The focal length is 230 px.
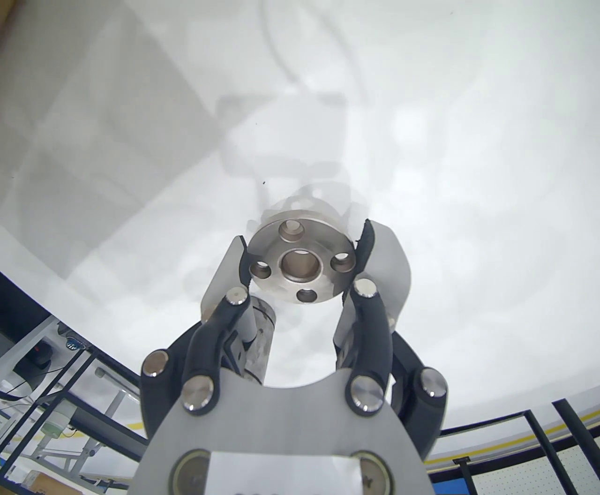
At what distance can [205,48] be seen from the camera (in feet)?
0.33

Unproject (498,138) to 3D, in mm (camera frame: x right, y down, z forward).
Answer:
(104, -50, 101)

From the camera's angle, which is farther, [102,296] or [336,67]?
[102,296]

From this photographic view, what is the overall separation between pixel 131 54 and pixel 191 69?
0.03 meters

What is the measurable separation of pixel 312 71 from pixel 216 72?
1.83 inches

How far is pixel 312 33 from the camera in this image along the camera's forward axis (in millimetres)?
92

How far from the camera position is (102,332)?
247 millimetres

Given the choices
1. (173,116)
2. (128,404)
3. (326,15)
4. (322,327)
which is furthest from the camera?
(128,404)

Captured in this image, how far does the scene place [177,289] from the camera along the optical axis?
0.19m

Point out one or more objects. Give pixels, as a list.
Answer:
- round metal flange [300,263]

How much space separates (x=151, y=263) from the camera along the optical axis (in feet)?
0.59

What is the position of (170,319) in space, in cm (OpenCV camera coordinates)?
(-11.2, 7.7, 21.5)

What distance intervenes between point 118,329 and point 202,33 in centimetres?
27.8

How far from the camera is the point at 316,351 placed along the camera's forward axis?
21.0cm

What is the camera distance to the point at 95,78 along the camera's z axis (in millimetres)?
112

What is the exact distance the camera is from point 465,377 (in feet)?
0.66

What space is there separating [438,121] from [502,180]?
0.05 m

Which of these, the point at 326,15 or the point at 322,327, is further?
the point at 322,327
